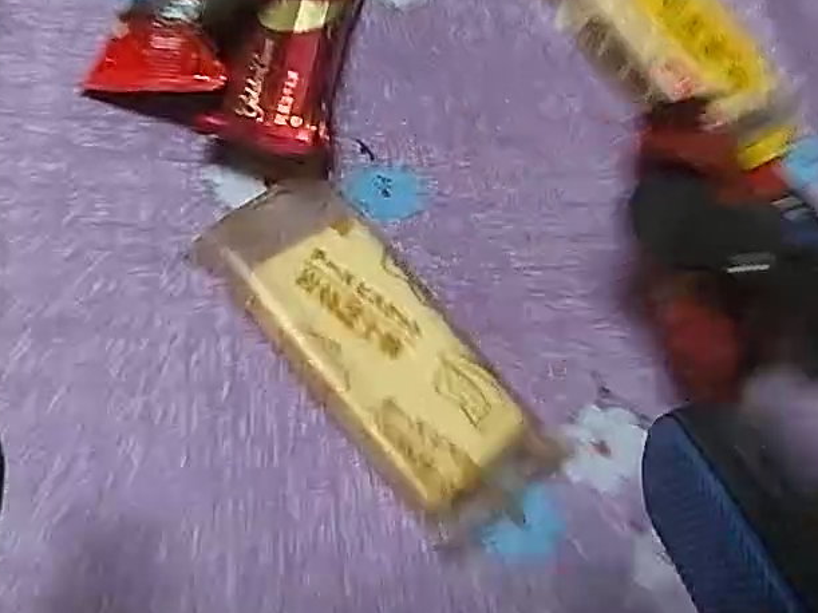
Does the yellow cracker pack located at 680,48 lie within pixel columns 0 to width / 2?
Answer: no
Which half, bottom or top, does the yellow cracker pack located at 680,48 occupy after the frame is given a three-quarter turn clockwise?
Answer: top
